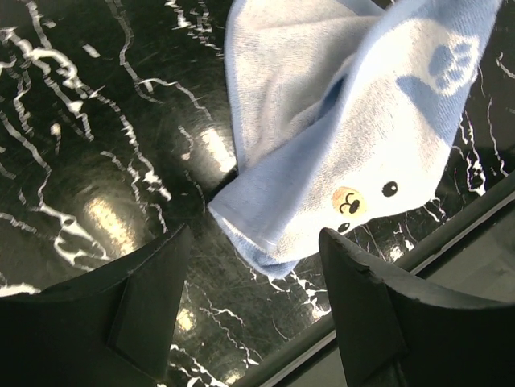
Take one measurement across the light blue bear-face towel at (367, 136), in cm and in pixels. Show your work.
True size ≈ 17.0 cm
Endpoints: (232, 123), (451, 145)
Size in pixels = √((451 - 232)² + (145 - 123)²) = 220 px
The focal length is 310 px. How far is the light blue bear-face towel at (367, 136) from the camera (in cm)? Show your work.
Depth = focal length · true size / size in pixels = 310 · 17.0 / 220 = 24.0 cm
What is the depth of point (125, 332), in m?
0.079
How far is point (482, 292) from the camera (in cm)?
35.5
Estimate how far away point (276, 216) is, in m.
0.239
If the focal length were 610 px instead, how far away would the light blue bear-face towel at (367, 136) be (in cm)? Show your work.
Depth = focal length · true size / size in pixels = 610 · 17.0 / 220 = 47.1 cm
